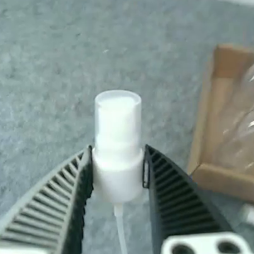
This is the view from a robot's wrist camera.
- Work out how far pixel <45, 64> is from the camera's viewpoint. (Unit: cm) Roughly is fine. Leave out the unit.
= 37
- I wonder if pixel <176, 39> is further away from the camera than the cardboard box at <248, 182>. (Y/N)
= Y
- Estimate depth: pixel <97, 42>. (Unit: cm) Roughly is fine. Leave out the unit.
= 39
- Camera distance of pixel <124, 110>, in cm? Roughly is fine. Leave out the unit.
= 11
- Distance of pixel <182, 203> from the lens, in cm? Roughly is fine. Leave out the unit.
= 10
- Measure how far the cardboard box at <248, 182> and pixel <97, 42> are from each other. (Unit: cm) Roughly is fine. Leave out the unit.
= 26
